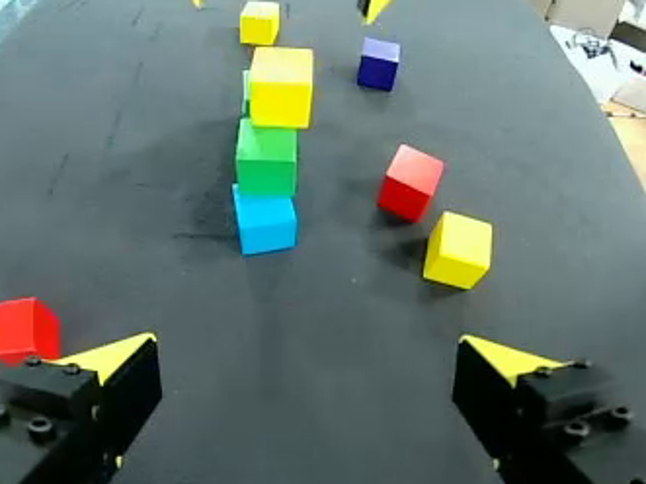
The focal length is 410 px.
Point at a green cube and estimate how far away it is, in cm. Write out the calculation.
Position in the image: (262, 149)
Endpoints: (266, 127), (266, 196)
Size in pixels = 196 - 127 = 69 px
True size ≈ 3.6 cm
Depth = focal length × true size / size in pixels = 410 × 3.6 / 69 = 21.4 cm
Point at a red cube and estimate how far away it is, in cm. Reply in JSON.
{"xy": [410, 182], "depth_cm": 23.6}
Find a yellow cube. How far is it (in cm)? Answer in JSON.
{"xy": [463, 242], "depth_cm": 21.3}
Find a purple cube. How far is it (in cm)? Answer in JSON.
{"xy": [379, 55], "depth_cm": 31.0}
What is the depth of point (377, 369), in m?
0.20
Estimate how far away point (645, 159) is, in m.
1.46
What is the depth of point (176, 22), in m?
0.38
